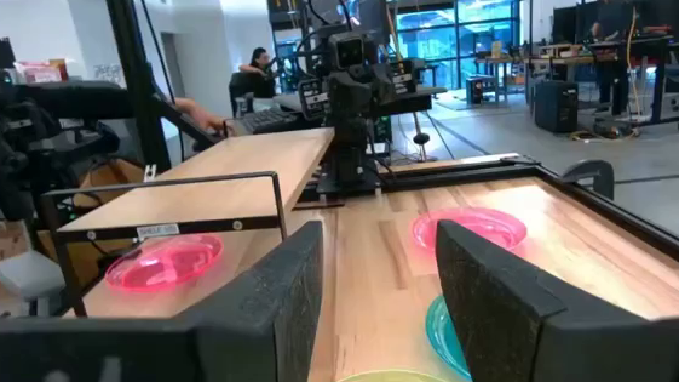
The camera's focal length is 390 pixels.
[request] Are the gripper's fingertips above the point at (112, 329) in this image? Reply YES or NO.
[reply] YES
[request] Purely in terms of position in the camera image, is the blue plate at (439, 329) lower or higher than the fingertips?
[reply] lower
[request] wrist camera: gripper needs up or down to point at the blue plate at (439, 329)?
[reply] down
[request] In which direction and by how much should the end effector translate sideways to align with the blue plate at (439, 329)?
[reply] right: 76 millimeters
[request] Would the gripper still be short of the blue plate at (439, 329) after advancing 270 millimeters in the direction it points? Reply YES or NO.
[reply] NO
